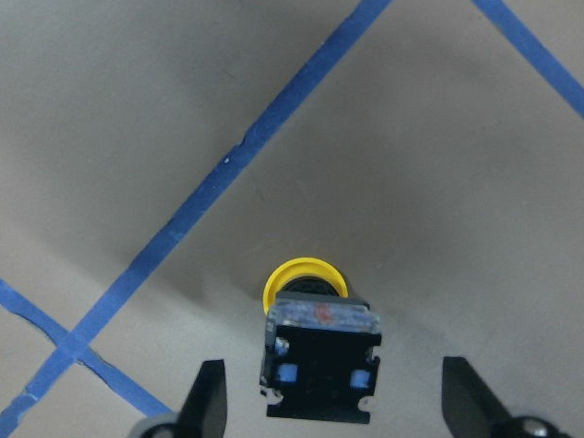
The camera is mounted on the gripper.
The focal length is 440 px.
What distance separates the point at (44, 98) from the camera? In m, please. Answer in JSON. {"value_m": 0.188}
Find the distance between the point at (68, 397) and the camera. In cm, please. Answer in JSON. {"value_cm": 20.5}
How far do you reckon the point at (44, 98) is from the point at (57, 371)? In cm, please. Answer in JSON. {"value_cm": 12.3}
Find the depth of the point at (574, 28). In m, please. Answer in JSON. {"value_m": 0.198}
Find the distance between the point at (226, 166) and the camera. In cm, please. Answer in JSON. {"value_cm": 19.6}
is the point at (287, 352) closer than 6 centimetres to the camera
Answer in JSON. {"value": false}
